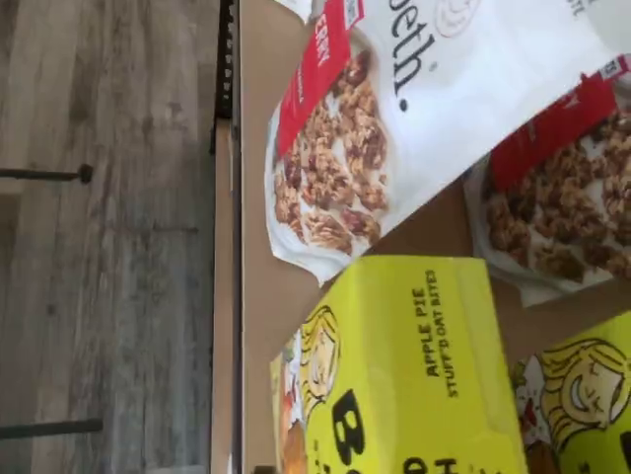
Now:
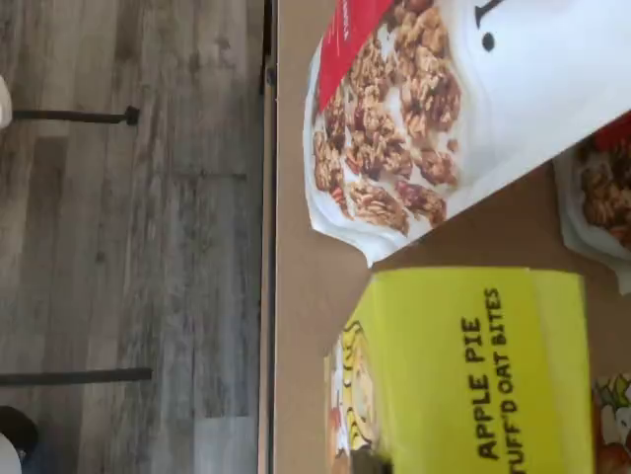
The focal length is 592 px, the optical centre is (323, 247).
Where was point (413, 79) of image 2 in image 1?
[353, 132]
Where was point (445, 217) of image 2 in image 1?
[380, 236]
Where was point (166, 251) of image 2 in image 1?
[118, 303]
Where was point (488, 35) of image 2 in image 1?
[403, 100]
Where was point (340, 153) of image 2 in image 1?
[297, 190]
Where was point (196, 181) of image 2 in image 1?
[148, 235]
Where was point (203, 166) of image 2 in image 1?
[155, 220]
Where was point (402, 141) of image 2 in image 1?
[346, 178]
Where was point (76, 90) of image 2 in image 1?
[30, 149]
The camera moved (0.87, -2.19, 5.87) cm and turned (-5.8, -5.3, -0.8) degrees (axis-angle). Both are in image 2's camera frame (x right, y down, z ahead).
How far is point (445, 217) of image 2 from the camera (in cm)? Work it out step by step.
In image 1: (380, 236)
Lens distortion: small
Without the rotation = (380, 236) rotated by (5.8, 5.3, 0.8) degrees = (437, 176)
Disparity in y = 176 - 217 = -41 px
Pixels from centre = 176 - 247 = -71 px
Depth = (focal length * move down - pixels from centre * move ahead) / disparity = (592 * (-2.19) - (-71) * 5.87) / (-41) = (-1296.48 - (-416.77)) / (-41) = -879.71 / (-41) = 21.5 cm
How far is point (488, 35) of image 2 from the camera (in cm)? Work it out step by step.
In image 1: (403, 100)
Lens distortion: small
Without the rotation = (403, 100) rotated by (5.8, 5.3, 0.8) degrees = (466, 33)
Disparity in x = 466 - 488 = -22 px
Pixels from centre = 466 - 323 = 143 px
Depth = (focal length * move right - pixels from centre * move ahead) / disparity = (592 * 0.87 - 143 * 5.87) / (-22) = (515.04 - 839.41) / (-22) = -324.37 / (-22) = 14.7 cm
